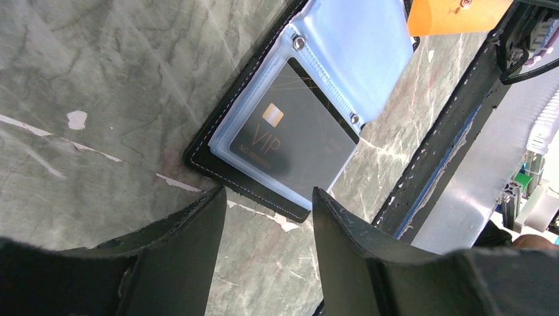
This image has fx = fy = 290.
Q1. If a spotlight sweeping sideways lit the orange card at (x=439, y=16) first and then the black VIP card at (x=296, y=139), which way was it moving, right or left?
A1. left

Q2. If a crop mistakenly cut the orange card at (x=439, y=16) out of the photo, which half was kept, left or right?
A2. left

